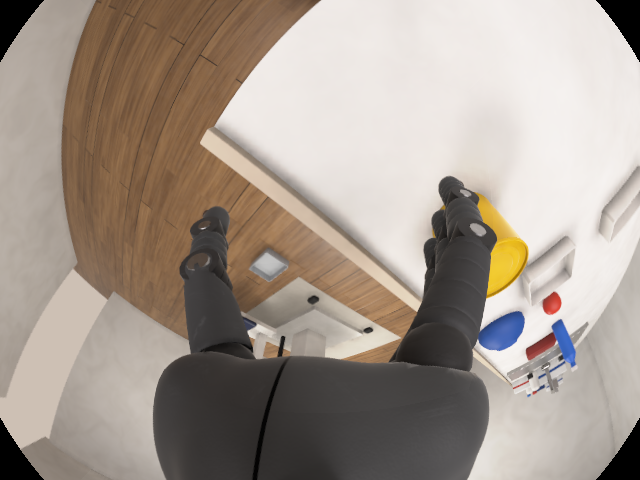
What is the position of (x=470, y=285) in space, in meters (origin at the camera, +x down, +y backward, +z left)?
(0.012, -0.048, -0.039)

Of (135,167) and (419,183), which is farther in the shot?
(135,167)

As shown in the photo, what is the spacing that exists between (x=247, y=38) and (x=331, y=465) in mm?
1267

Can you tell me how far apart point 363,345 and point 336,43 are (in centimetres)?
280.4

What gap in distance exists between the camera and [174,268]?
1831 millimetres

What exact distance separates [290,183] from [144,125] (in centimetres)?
149.4

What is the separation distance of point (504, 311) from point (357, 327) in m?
1.949

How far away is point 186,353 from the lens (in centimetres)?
295.0

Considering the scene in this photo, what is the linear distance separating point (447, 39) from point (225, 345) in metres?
0.269

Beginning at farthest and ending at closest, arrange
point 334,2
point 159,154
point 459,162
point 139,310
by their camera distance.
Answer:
point 139,310, point 159,154, point 459,162, point 334,2

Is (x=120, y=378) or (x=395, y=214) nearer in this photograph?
(x=395, y=214)

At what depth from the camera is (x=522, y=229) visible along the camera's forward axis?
23.6cm

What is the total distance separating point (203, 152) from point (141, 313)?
10.929 ft

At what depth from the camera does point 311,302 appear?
183.8 centimetres

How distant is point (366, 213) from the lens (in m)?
0.248

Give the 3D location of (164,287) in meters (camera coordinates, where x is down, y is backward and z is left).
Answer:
(0.555, -2.091, 1.816)

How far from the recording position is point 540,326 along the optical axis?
453 mm

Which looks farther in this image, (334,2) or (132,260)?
(132,260)

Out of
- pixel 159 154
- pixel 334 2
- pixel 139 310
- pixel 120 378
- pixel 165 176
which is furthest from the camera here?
pixel 139 310

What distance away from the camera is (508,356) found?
2.015 ft

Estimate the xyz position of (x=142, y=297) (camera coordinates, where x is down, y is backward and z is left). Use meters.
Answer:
(0.830, -2.385, 2.563)

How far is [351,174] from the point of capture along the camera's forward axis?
22.0 centimetres

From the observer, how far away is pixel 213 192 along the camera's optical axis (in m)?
1.283
